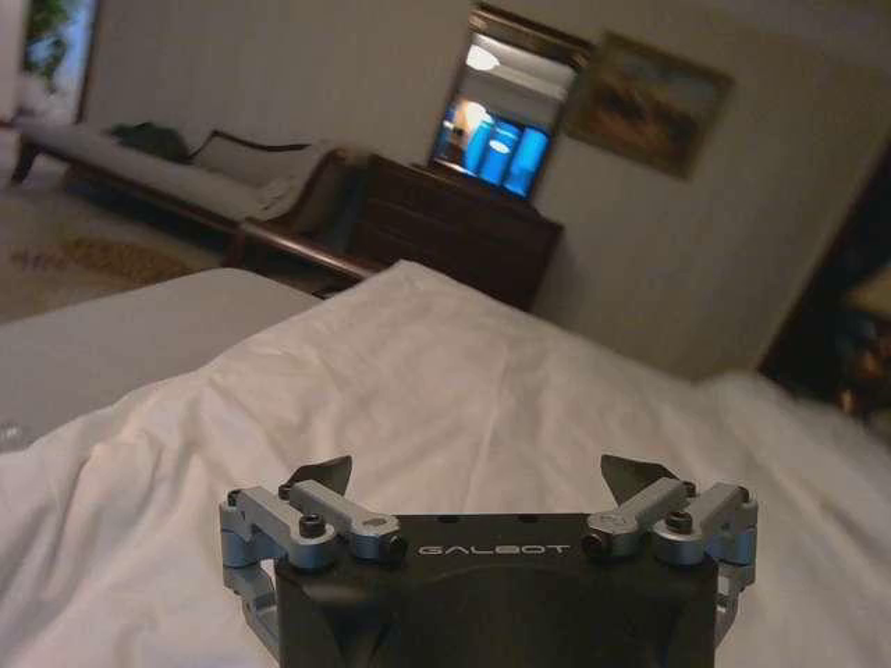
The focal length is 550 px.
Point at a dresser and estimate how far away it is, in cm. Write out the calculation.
Location: (471, 233)
Edge pixels: (363, 203), (549, 261)
Apparent size = √((549 - 363)² + (261 - 203)²) = 195 px
Real size ≈ 110.1 cm
Distance = focal length · real size / apparent size = 550 · 110.1 / 195 = 310.5 cm
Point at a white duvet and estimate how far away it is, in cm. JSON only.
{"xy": [465, 407], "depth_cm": 85.7}
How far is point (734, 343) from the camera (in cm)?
353.6
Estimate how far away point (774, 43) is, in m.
3.09
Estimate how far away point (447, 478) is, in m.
0.65
